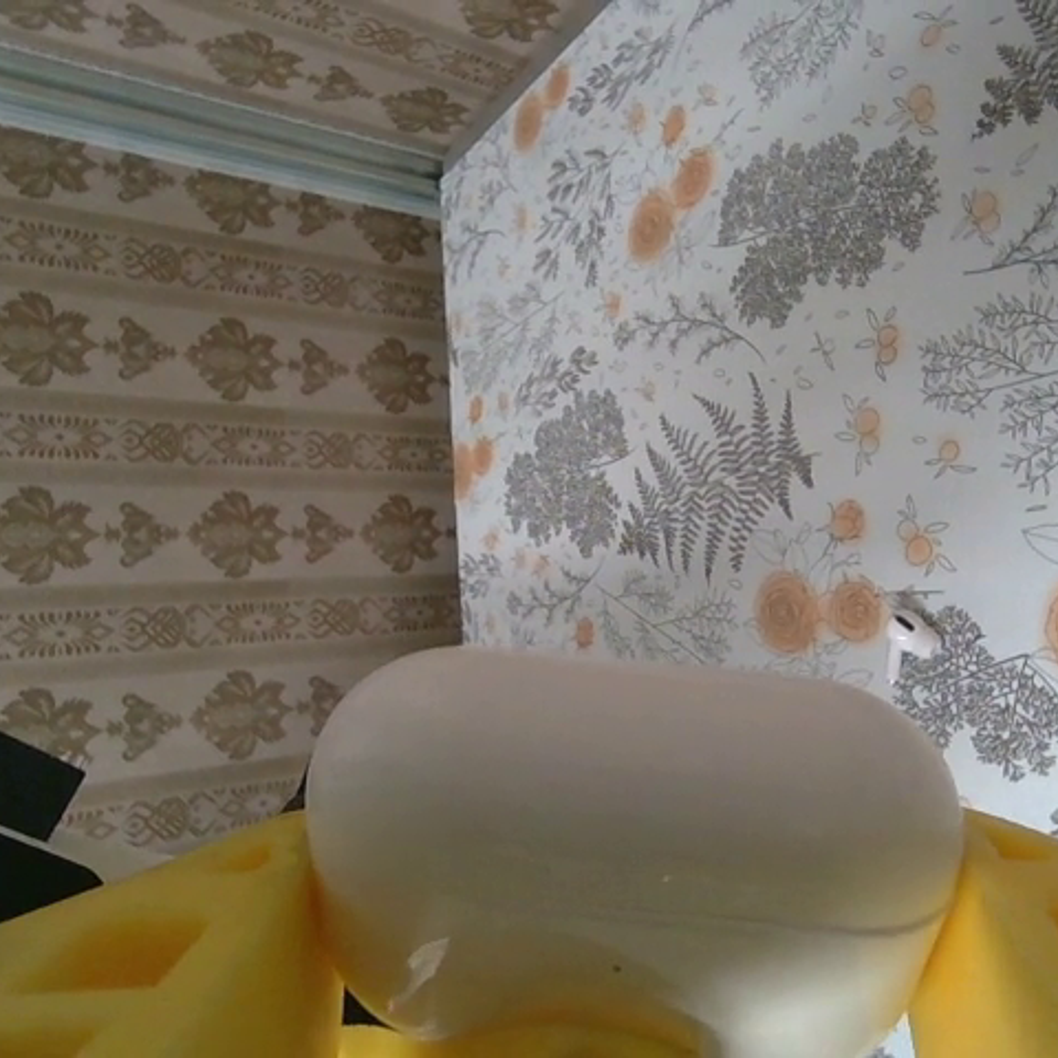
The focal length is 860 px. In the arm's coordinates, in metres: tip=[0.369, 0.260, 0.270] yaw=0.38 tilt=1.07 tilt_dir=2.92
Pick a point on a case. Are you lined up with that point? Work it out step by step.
Case: pixel (629, 816)
Going straight down, the gripper lands at: (623, 856)
Error right in the picture ≈ 0.018 m
Error up in the picture ≈ 0.009 m
Picture right, in the arm's axes = (cos(yaw), sin(yaw)) = (cos(0.38), sin(0.38)) = (0.929, 0.371)
Picture up, in the arm's axes = (-sin(yaw), cos(yaw)) = (-0.371, 0.929)
Move = error right × picture right + error up × picture up = 0.018 × (0.929, 0.371) + 0.009 × (-0.371, 0.929) = (0.013, 0.015) m
Target = tip + move = (0.369, 0.260) + (0.013, 0.015) = (0.382, 0.275) m
Length of the move = √(0.013² + 0.015²) = 0.01985 m
Lined up (within 0.02 m)? 0.01985 < 0.02, so yes
